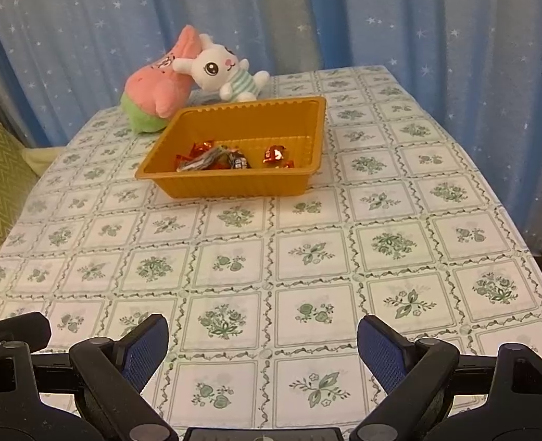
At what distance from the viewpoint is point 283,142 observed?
26.16 inches

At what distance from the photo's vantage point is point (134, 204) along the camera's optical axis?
23.93 inches

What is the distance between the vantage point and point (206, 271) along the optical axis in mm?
468

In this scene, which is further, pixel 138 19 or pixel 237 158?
pixel 138 19

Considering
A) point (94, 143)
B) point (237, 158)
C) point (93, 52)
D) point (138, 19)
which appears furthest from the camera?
point (93, 52)

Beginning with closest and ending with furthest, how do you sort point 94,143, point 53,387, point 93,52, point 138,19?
point 53,387 < point 94,143 < point 138,19 < point 93,52

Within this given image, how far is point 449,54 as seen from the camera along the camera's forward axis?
2.905 ft

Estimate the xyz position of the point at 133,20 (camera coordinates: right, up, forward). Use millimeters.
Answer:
(-415, 609, 1020)

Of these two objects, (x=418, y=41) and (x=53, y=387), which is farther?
(x=418, y=41)

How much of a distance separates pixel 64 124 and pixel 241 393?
1445mm

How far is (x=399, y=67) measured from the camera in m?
0.945

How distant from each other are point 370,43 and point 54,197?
0.837m

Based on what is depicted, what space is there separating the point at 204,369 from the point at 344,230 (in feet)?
0.786

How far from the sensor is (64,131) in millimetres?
1423

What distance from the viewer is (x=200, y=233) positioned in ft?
1.730

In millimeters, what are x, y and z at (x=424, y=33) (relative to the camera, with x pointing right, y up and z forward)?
(406, 492, 887)

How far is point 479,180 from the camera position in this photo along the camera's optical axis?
0.512 meters

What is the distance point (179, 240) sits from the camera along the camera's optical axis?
0.521 m

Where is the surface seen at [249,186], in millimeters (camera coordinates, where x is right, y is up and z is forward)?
(-31, 47, 546)

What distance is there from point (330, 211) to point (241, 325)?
7.87 inches

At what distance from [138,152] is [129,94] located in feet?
0.435

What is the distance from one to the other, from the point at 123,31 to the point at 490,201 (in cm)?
109.5
